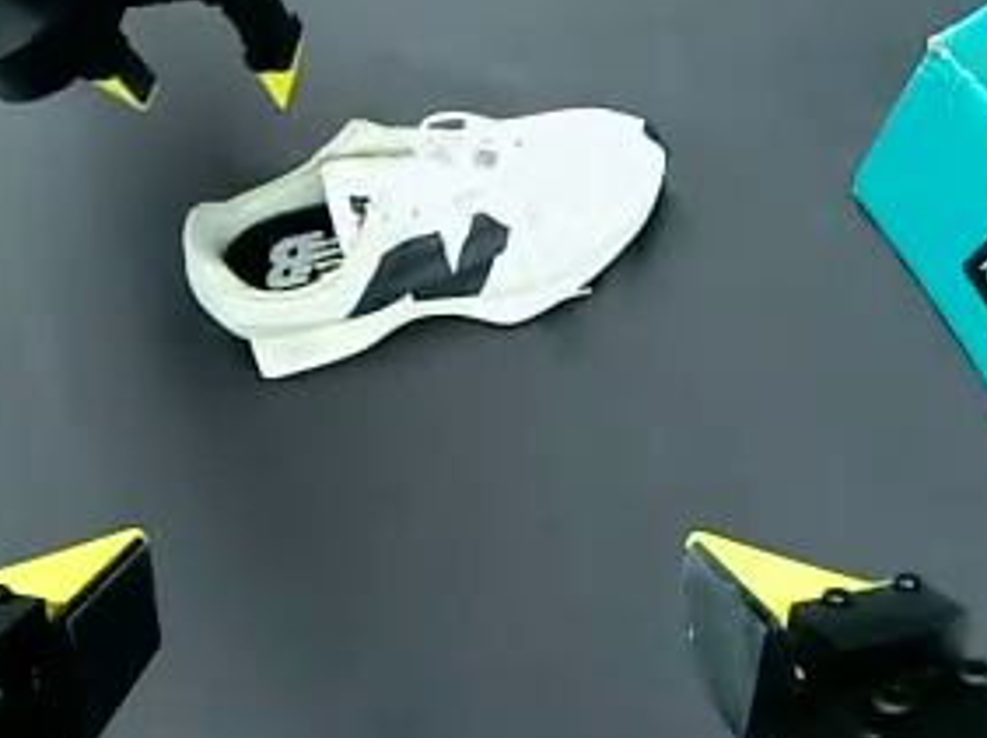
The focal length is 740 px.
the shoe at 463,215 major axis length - 283 mm.
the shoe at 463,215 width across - 107 mm.
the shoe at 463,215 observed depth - 396 mm.
